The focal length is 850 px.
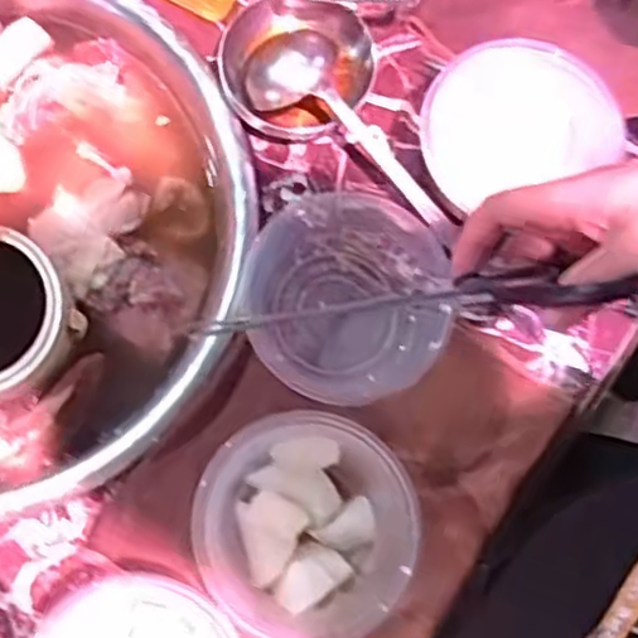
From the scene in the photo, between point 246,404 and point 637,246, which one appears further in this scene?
point 246,404

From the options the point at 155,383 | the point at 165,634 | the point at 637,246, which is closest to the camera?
the point at 637,246

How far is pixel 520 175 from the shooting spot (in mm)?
593

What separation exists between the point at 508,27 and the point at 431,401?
12.33 inches

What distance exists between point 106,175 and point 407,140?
24.1 cm

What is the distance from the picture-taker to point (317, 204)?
64.3cm

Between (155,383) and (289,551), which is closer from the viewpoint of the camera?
(289,551)

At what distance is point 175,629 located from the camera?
1.889ft

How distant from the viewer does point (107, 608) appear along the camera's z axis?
575 millimetres

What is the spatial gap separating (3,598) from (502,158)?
0.452m

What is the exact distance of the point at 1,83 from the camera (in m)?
0.690

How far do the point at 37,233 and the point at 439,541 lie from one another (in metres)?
0.374

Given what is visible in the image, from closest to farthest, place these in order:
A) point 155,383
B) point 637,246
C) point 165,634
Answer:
point 637,246 < point 165,634 < point 155,383

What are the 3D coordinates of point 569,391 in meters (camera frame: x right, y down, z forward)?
(0.178, 0.051, 0.636)

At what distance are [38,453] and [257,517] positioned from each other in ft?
0.538

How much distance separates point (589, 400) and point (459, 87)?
243 mm

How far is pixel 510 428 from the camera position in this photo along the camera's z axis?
63.0 cm

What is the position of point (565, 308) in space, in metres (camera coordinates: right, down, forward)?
(0.116, -0.006, 0.419)

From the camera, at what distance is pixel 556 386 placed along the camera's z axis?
63.8 centimetres

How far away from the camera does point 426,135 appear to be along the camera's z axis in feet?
1.929

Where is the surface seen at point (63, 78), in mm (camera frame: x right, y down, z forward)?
(-210, -198, 672)

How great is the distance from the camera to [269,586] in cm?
57.7
